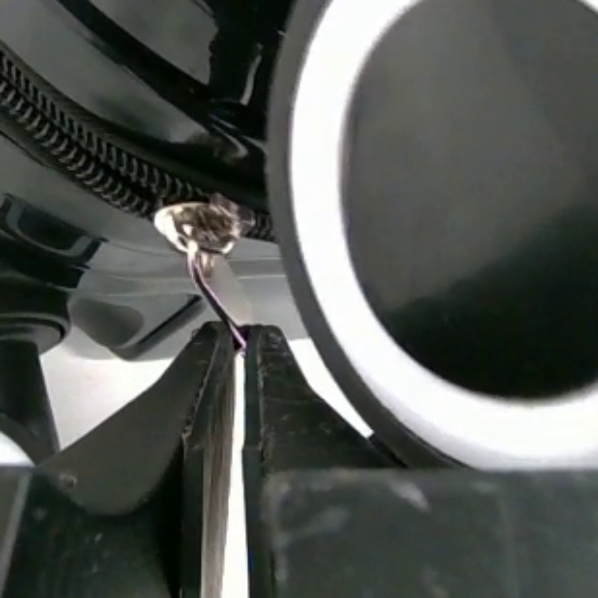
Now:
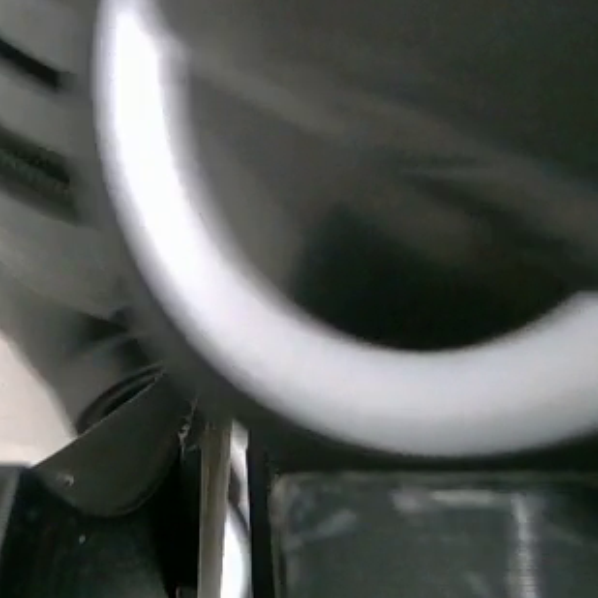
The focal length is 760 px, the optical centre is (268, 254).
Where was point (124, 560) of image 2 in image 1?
on the gripper
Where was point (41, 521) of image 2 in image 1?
on the gripper
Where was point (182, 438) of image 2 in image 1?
on the gripper
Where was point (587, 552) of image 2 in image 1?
on the gripper
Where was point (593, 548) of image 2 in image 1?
on the gripper
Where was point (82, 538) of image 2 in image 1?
on the gripper
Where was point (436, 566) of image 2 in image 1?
on the gripper
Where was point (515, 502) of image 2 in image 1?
on the gripper
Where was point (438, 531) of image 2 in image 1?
on the gripper
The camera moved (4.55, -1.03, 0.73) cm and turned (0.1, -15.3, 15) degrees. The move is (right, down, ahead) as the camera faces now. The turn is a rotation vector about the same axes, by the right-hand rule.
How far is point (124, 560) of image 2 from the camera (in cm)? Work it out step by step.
In image 1: it moves with the camera, so can't triangulate
Depth by eye ≈ 4.8 cm
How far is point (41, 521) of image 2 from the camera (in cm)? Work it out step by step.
In image 1: it moves with the camera, so can't triangulate
Depth by eye ≈ 4.0 cm
